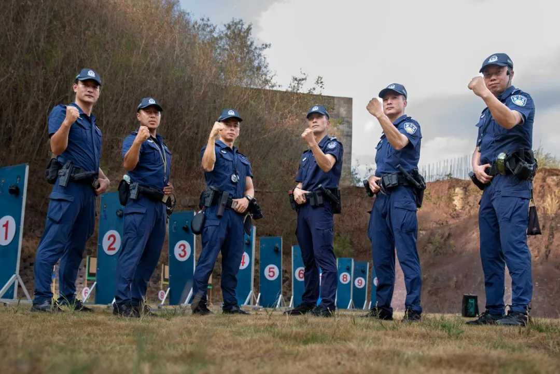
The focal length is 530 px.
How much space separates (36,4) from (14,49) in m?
1.38

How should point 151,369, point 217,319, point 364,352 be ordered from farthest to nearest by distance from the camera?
point 217,319, point 364,352, point 151,369

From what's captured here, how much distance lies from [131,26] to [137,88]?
2.04 meters

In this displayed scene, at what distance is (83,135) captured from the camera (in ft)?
15.6

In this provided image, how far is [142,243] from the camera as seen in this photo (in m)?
4.66

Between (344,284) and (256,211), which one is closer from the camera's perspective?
(256,211)

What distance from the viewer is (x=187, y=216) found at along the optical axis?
7.56m

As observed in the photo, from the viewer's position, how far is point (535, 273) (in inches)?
516

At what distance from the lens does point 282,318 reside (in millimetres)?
4082

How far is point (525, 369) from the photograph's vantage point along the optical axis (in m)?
1.85

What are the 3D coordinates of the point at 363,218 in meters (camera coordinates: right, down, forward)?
(3.48, 1.30, 22.11)

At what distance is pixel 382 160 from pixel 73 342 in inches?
130

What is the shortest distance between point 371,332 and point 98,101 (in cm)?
1277

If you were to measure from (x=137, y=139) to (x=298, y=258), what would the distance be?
8166 millimetres

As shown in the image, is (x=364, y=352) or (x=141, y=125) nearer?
(x=364, y=352)

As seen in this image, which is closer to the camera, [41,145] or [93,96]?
[93,96]

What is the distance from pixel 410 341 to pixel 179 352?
122 centimetres

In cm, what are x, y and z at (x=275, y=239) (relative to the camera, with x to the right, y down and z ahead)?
(-10, 106, 1075)

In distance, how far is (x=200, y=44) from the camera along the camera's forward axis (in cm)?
1816

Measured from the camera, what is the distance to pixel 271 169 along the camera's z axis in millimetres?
18594

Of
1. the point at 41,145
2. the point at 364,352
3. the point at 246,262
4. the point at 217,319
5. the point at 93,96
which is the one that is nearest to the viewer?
the point at 364,352

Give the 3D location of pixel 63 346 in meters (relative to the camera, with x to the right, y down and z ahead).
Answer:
(-0.88, 0.64, 2.15)

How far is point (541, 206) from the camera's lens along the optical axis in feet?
53.6
